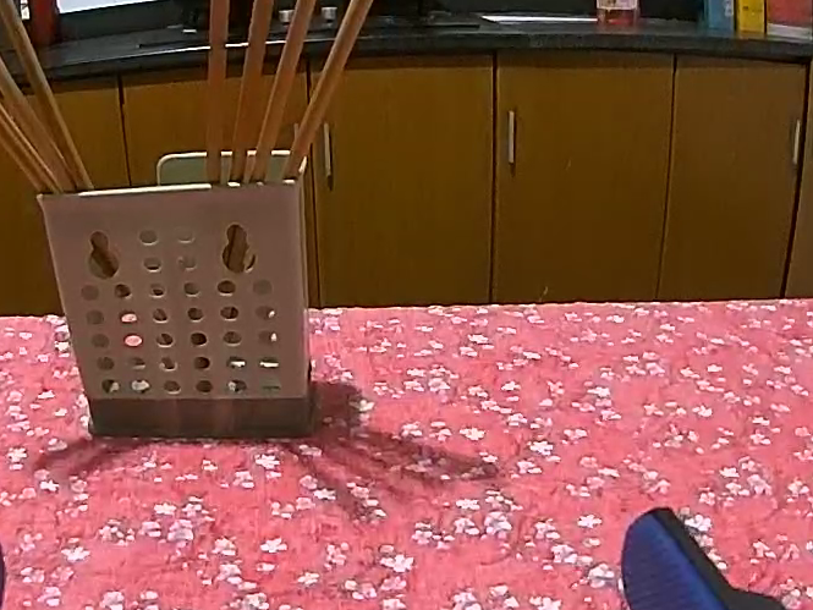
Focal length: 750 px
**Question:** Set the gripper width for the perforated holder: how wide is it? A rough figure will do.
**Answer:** Approx. 128 millimetres.

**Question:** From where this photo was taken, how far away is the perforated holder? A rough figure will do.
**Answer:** Approx. 372 millimetres.

